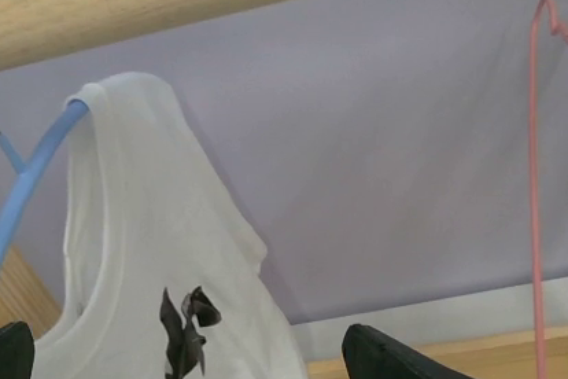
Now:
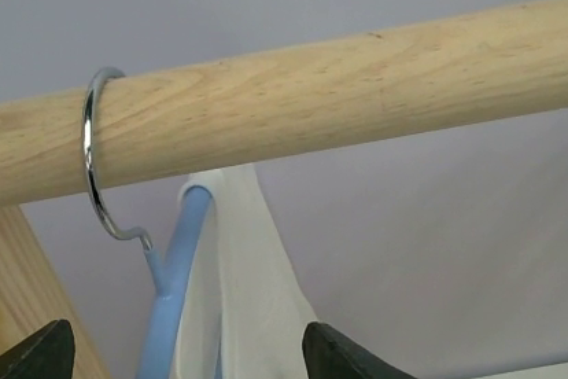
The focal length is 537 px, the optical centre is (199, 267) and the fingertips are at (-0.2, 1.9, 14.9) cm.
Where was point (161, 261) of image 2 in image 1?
[22, 149]
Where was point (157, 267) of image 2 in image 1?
[11, 149]
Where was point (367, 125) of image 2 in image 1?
[104, 26]
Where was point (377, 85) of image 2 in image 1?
out of view
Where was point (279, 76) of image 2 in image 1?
out of view
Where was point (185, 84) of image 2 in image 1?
out of view
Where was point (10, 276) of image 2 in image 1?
out of view
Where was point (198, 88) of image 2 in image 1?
out of view
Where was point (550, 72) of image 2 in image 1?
out of view
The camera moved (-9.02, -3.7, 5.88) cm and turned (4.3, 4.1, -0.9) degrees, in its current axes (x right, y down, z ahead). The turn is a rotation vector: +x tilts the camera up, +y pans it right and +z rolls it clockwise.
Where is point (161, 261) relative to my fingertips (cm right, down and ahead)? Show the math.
Same point in image 1: (22, 149)
Lens distortion: small
Corrected for the turn = (22, 149) rotated by (-4.3, -4.1, 0.9) degrees = (-17, 185)
Shift in x = -17 − 161 = -178 px
Pixels from centre = -17 − 199 = -216 px
Depth = (focal length × move right − pixels from centre × move ahead) ÷ shift = (537 × (-9.02) − (-216) × 5.88) ÷ (-178) = (-4843.74 − (-1270.08)) ÷ (-178) = -3573.66 ÷ (-178) = 20.1 cm
Right of the camera = (x − centre x) × depth ÷ focal length = (161 − 199) × 20.1 ÷ 537 = -1.4 cm
Down from the camera = (y − centre y) × depth ÷ focal length = (261 − 267) × 20.1 ÷ 537 = -0.2 cm
Offset = (right, down, depth) − fingertips = (-1.4, -0.2, 20.1) − (-0.2, 1.9, 14.9) = (-1.2, -2.1, 5.2) cm
If I closed now, would that point be between the fingertips? no
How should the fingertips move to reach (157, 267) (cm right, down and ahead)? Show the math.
Same point in image 1: (11, 149)
Lens distortion: small
Corrected for the turn = (11, 149) rotated by (-4.3, -4.1, 0.9) degrees = (-29, 185)
Shift in x = -29 − 157 = -186 px
Pixels from centre = -29 − 199 = -228 px
Depth = (focal length × move right − pixels from centre × move ahead) ÷ shift = (537 × (-9.02) − (-228) × 5.88) ÷ (-186) = (-4843.74 − (-1340.64)) ÷ (-186) = -3503.1 ÷ (-186) = 18.8 cm
Right of the camera = (x − centre x) × depth ÷ focal length = (157 − 199) × 18.8 ÷ 537 = -1.5 cm
Down from the camera = (y − centre y) × depth ÷ focal length = (267 − 267) × 18.8 ÷ 537 = 0.0 cm
Offset = (right, down, depth) − fingertips = (-1.5, 0.0, 18.8) − (-0.2, 1.9, 14.9) = (-1.3, -1.9, 3.9) cm
If I closed now, would that point be between the fingertips? no
